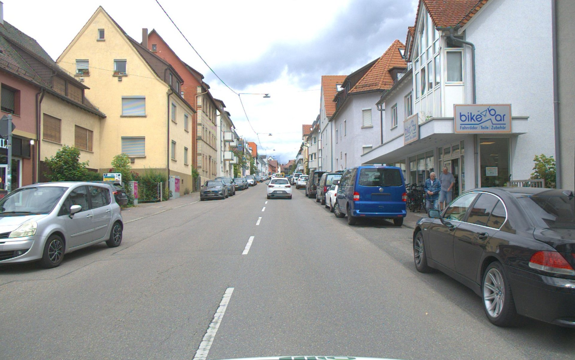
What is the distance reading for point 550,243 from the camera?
4.64 metres

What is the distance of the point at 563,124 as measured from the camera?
11.1m

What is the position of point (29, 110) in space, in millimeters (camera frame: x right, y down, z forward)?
(-13809, -3345, 25454)

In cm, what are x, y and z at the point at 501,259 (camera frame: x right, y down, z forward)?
(235, 89, 544)

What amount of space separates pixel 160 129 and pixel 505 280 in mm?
33311

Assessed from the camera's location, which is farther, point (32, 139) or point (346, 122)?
point (346, 122)

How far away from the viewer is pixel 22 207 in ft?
33.8

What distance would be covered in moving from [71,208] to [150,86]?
28056 millimetres

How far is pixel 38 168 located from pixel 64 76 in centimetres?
732

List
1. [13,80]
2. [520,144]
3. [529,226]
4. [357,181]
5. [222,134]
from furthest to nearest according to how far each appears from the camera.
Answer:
[222,134]
[13,80]
[520,144]
[357,181]
[529,226]

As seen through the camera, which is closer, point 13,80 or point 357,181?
point 357,181

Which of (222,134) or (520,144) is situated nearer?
(520,144)

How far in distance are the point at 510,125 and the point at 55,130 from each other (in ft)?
81.8

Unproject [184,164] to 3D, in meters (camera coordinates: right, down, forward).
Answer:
(-9.50, -1.06, 42.48)

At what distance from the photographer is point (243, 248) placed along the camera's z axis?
10.6m

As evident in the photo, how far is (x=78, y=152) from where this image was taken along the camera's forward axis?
3211 cm

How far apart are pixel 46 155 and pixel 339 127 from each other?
29821 millimetres

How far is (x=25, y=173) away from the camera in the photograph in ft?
82.8

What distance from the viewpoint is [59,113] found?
96.0 feet

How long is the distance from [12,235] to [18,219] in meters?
0.42

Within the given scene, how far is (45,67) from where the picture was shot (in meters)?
28.5

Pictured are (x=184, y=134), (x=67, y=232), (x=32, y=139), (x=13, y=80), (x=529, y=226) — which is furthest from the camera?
(x=184, y=134)

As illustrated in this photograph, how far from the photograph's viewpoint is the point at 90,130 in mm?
34101
